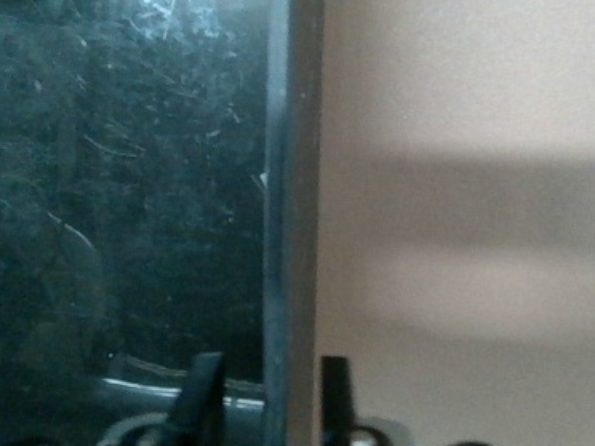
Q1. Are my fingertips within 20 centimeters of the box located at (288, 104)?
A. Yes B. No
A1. A

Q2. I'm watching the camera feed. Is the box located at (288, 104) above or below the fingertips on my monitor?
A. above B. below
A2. A

